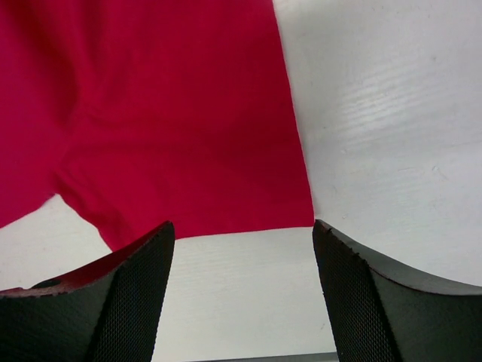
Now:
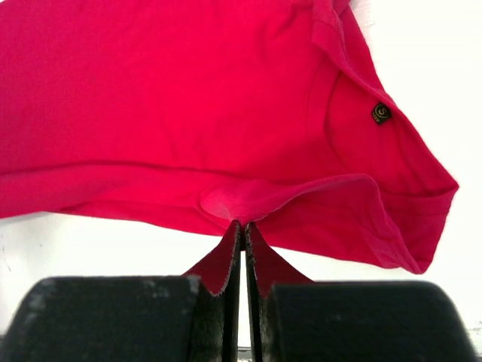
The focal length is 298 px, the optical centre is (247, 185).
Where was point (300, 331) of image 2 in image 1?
on the gripper
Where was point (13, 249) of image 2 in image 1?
out of view
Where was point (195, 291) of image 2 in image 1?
on the gripper
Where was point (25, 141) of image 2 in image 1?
out of view
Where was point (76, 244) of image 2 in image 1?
out of view
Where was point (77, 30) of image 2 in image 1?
out of view
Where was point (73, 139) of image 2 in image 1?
out of view
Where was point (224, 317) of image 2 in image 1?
on the gripper
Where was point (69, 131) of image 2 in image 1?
out of view
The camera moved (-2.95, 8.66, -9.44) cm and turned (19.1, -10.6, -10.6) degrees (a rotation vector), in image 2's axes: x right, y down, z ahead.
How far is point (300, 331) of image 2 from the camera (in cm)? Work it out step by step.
Same point in image 1: it moves with the camera, so can't triangulate
Estimated depth ≈ 3.1 cm
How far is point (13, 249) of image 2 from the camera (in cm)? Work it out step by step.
Same point in image 1: out of view, so can't triangulate
Estimated depth ≈ 47.0 cm
